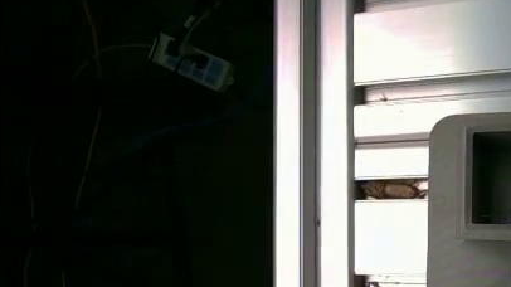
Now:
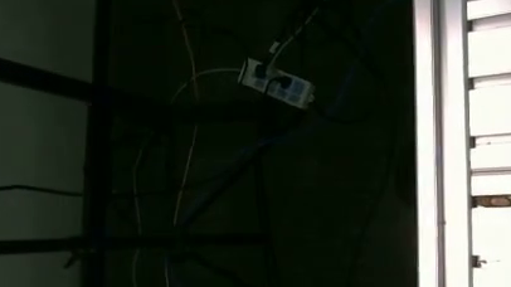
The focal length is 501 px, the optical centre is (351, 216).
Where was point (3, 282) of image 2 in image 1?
out of view
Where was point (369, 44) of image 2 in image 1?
hidden
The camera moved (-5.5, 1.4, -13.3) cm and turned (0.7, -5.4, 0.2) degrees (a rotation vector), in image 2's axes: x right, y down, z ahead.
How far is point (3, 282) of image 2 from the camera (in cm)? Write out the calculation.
Same point in image 1: out of view, so can't triangulate
Estimated depth ≈ 123.6 cm
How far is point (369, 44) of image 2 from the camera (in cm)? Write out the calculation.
Same point in image 1: hidden, so can't triangulate
Estimated depth ≈ 114.6 cm
